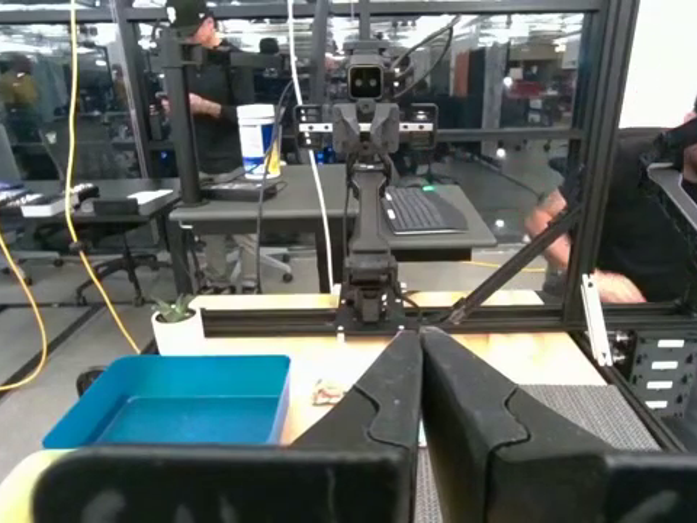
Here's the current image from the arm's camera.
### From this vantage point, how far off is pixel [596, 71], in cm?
~69.2cm

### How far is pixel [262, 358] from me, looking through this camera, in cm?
~68.5cm

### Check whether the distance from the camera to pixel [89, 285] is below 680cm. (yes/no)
Yes

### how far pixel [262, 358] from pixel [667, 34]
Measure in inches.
~118.3in

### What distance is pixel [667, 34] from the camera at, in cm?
~254.5cm

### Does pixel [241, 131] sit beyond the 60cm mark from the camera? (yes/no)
Yes

